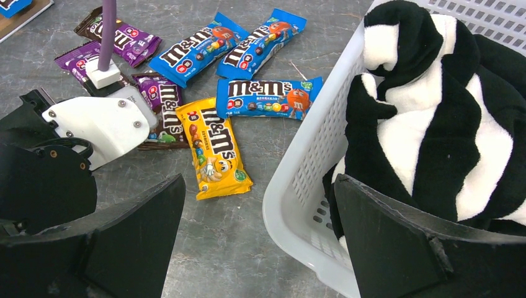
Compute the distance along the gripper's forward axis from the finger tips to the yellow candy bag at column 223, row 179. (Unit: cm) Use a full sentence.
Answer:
Measured along the approach axis, the fingertips are short of the yellow candy bag at column 223, row 179 by 8.0 centimeters.
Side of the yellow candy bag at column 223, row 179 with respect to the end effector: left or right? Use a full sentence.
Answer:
From the hand's current position, the yellow candy bag at column 223, row 179 is to the left.
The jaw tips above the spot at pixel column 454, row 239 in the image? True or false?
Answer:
True.
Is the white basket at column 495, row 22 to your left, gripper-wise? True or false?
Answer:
False.
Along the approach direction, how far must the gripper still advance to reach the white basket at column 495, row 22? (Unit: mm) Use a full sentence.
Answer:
In the gripper's forward direction, the gap from the tips to the white basket at column 495, row 22 measures 216 millimeters.
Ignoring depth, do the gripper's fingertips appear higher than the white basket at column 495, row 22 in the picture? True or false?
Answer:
False.
